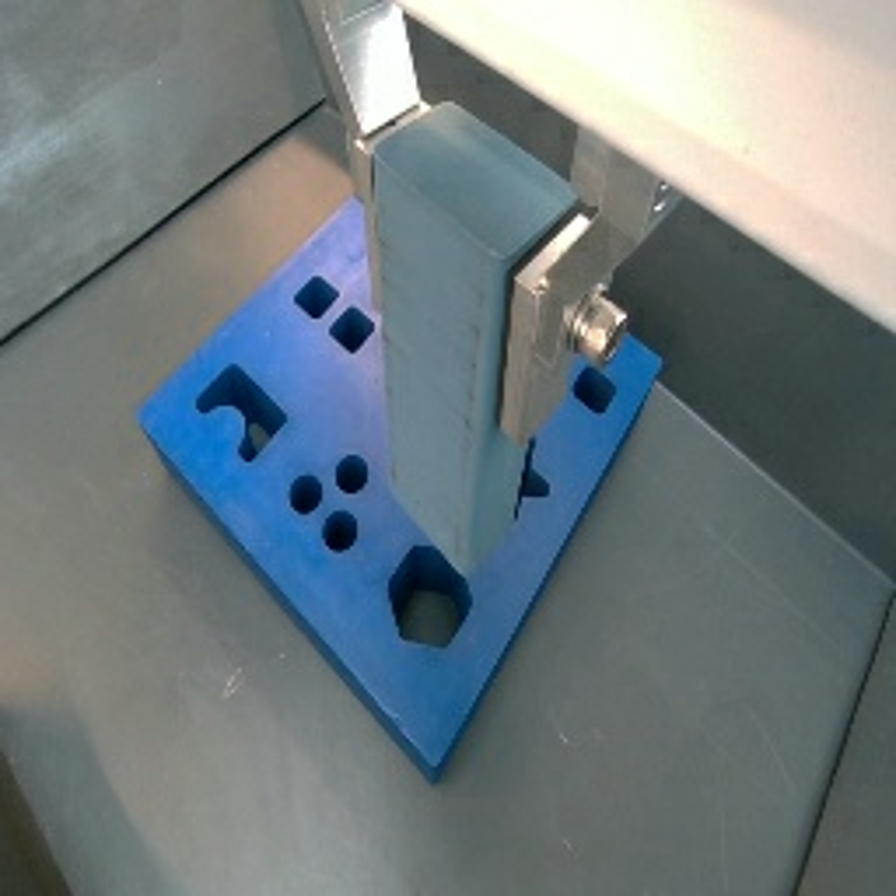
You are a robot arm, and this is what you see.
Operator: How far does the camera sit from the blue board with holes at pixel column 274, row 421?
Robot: Around 35 centimetres.
